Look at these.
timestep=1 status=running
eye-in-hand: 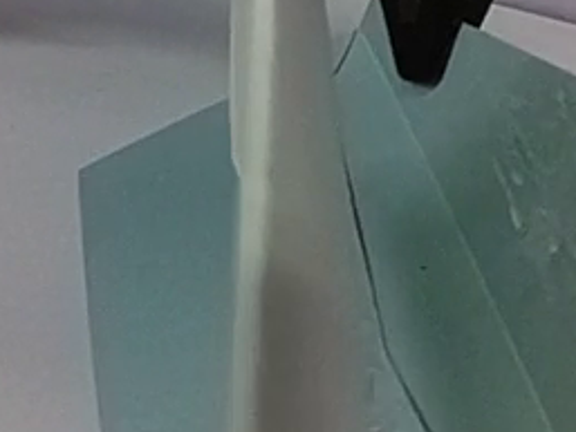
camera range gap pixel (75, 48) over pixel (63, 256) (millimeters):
100
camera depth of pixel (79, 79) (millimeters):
537
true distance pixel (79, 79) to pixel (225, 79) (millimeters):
111
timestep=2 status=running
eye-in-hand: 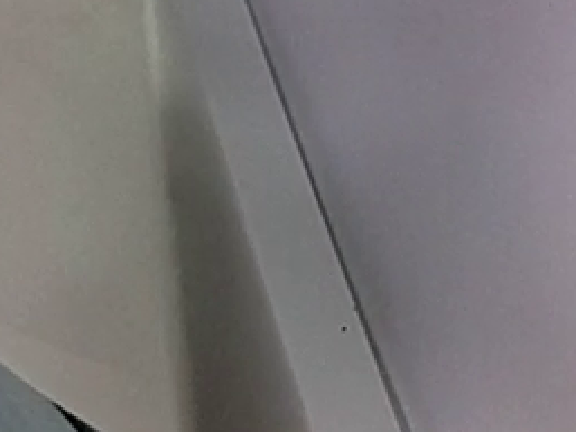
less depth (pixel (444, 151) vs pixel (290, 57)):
pixel (444, 151)
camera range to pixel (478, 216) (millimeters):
599
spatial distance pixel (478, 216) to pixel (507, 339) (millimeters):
100
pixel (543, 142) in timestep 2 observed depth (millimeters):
556
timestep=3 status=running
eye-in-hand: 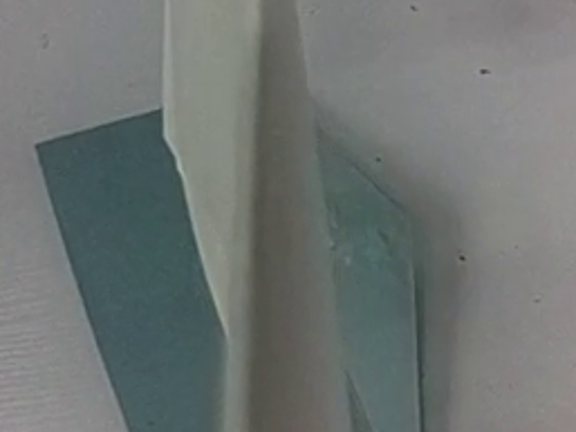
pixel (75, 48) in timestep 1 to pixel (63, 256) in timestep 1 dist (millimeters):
181
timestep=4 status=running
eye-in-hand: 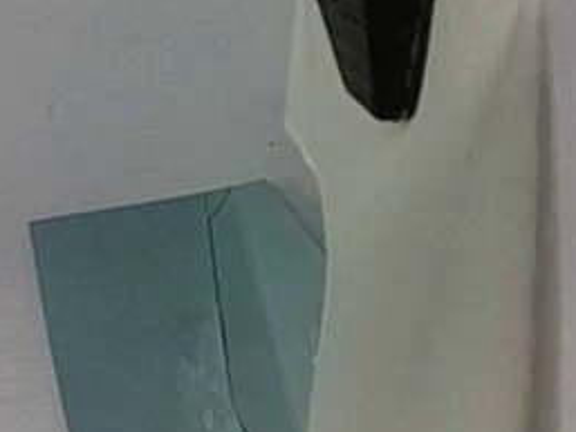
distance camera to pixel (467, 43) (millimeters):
86
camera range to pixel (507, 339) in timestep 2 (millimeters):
582
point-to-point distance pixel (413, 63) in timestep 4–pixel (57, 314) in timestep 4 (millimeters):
320
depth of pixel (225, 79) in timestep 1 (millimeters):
577
